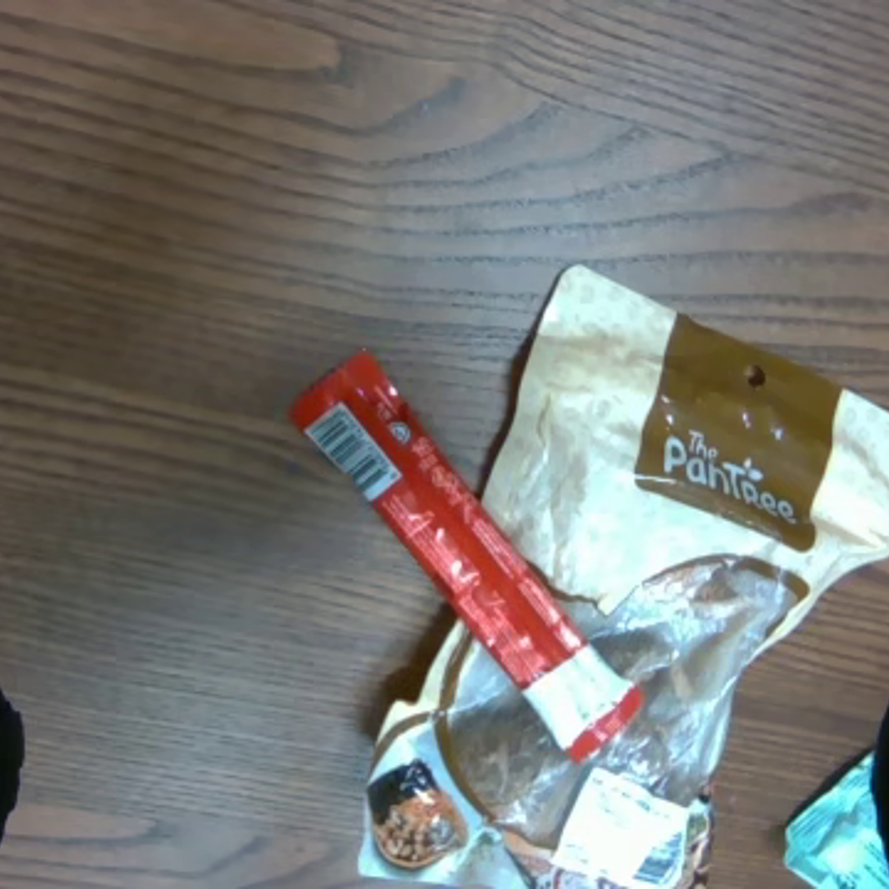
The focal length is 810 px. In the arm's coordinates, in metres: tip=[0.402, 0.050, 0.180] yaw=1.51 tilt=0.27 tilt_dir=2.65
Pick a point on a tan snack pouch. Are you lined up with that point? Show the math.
Tan snack pouch: pixel (692, 455)
Spot straight below the gripper: (371, 435)
Error right in the picture ≈ 0.107 m
Error up in the picture ≈ -0.006 m
Picture right, in the arm's axes = (cos(yaw), sin(yaw)) = (cos(1.51), sin(1.51)) = (0.061, 0.998)
Picture up, in the arm's axes = (-sin(yaw), cos(yaw)) = (-0.998, 0.061)
Move = error right × picture right + error up × picture up = 0.107 × (0.061, 0.998) + (-0.006) × (-0.998, 0.061) = (0.013, 0.106) m
New position = tip + move = (0.402, 0.050) + (0.013, 0.106) = (0.415, 0.156) m
Distance to move = √(0.013² + 0.106²) = 0.107 m
Lined up (within 0.02 m)? 0.107 ≥ 0.02, so no
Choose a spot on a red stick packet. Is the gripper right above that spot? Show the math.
Red stick packet: pixel (351, 416)
Spot straight below the gripper: (371, 435)
Error right in the picture ≈ -0.006 m
Error up in the picture ≈ 0.006 m
Picture right, in the arm's axes = (cos(yaw), sin(yaw)) = (cos(1.51), sin(1.51)) = (0.061, 0.998)
Picture up, in the arm's axes = (-sin(yaw), cos(yaw)) = (-0.998, 0.061)
Move = error right × picture right + error up × picture up = -0.006 × (0.061, 0.998) + 0.006 × (-0.998, 0.061) = (-0.006, -0.006) m
New position = tip + move = (0.402, 0.050) + (-0.006, -0.006) = (0.396, 0.044) m
Distance to move = √((-0.006)² + (-0.006)²) = 0.008 m
Lined up (within 0.02 m)? 0.008 < 0.02, so yes
